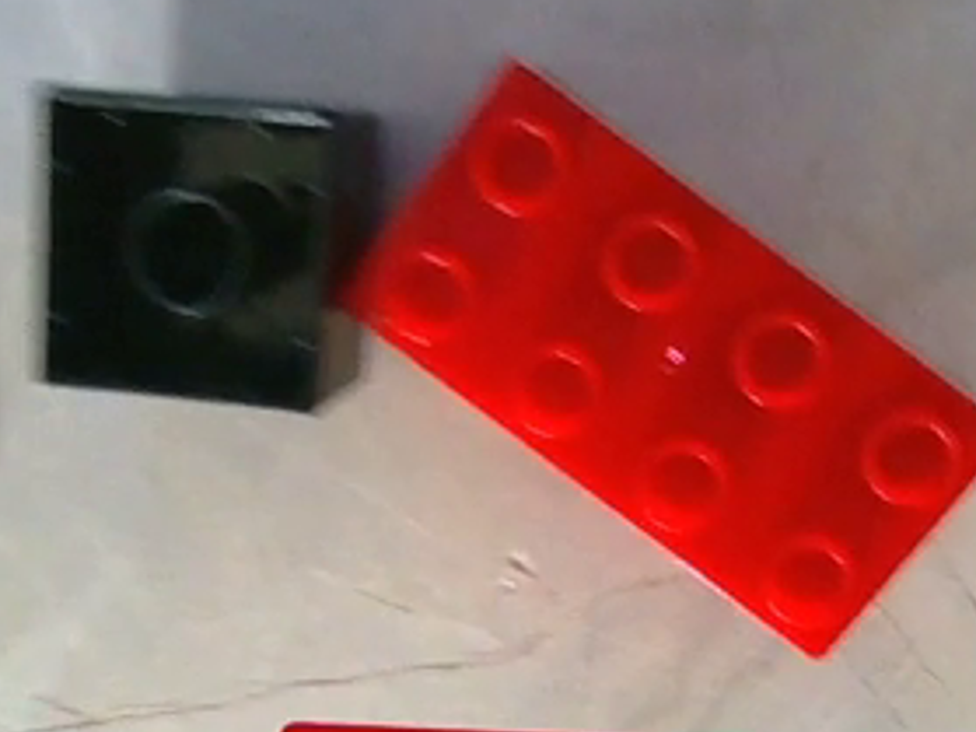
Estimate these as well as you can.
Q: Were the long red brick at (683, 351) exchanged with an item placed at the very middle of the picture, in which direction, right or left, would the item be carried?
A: Right.
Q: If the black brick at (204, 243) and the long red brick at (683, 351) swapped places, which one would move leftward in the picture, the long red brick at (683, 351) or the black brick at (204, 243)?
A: The long red brick.
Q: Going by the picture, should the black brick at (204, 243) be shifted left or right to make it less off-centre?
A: Right.
